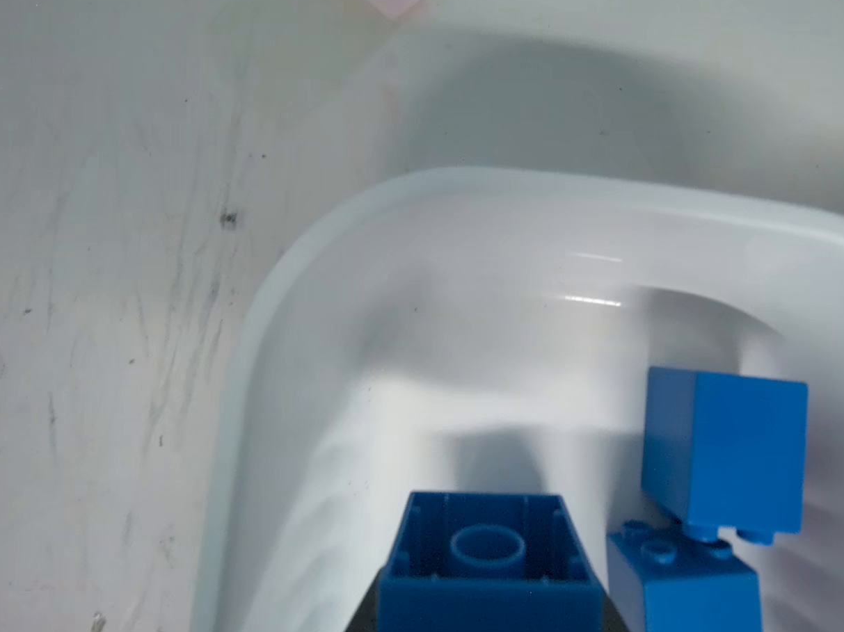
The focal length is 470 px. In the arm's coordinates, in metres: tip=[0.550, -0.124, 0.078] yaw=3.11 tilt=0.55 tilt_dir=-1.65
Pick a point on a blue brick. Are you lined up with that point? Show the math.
Blue brick: pixel (491, 599)
Going straight down, the gripper lands at: (479, 576)
Offset right in the image: about 0.001 m
Offset up in the image: about 0.009 m (as if seen from straight overhead; perspective puts the point's pixel below the landing spot)
Image right, in the arm's axes = (cos(yaw), sin(yaw)) = (cos(3.11), sin(3.11)) = (-1.000, 0.032)
Image up, in the arm's axes = (-sin(yaw), cos(yaw)) = (-0.032, -1.000)
Move = offset right * image right + offset up * image up = 0.001 * (-1.000, 0.032) + 0.009 * (-0.032, -1.000) = (-0.001, -0.009) m
New position = tip + move = (0.550, -0.124) + (-0.001, -0.009) = (0.549, -0.133) m
Length of the move = sqrt((-0.001)^2 + (-0.009)^2) = 0.009 m
Lined up (within 0.02 m)? 0.009 < 0.02, so yes
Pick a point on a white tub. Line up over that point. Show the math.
White tub: pixel (458, 327)
Going straight down, the gripper lands at: (479, 576)
Offset right in the image: about -0.005 m
Offset up in the image: about 0.049 m
Image right, in the arm's axes = (cos(yaw), sin(yaw)) = (cos(3.11), sin(3.11)) = (-1.000, 0.032)
Image up, in the arm's axes = (-sin(yaw), cos(yaw)) = (-0.032, -1.000)
Move = offset right * image right + offset up * image up = -0.005 * (-1.000, 0.032) + 0.049 * (-0.032, -1.000) = (0.003, -0.049) m
New position = tip + move = (0.550, -0.124) + (0.003, -0.049) = (0.553, -0.173) m
Length of the move = sqrt(0.003^2 + (-0.049)^2) = 0.049 m
Lined up before moving (within 0.02 m)? 0.049 >= 0.02, so no
